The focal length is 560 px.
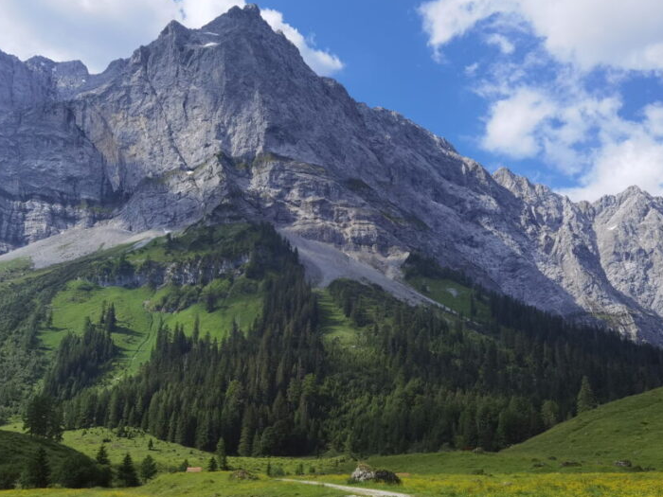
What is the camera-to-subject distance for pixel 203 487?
62.5 meters

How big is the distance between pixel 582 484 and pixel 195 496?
1429 inches

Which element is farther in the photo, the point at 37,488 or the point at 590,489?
the point at 37,488

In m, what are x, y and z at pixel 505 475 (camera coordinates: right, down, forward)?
(20.80, 27.38, 64.62)

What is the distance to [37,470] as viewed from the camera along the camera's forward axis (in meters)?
67.4

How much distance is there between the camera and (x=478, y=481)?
56.2 metres

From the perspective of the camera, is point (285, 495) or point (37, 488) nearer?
point (285, 495)

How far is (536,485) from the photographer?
152 ft

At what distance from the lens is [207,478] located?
68.8 meters

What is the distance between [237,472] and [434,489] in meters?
28.8

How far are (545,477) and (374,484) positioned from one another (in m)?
18.1

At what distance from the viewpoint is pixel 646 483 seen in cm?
4087

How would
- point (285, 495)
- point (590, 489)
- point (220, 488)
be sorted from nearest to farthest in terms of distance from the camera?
point (590, 489) → point (285, 495) → point (220, 488)

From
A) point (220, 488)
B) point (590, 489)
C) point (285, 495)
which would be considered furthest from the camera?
point (220, 488)

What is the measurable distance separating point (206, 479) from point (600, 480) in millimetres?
45312

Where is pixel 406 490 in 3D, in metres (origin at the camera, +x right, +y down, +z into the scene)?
(7.54, 24.40, 54.04)

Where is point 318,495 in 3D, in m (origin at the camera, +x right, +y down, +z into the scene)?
(-1.16, 22.85, 49.71)

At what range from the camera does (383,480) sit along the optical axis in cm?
6218

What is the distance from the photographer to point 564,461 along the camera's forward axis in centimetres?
7409

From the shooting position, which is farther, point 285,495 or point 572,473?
point 572,473

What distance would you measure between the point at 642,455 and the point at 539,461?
13.6 m

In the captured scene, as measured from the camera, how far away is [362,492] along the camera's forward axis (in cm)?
5182

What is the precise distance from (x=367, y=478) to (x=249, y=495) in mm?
17162
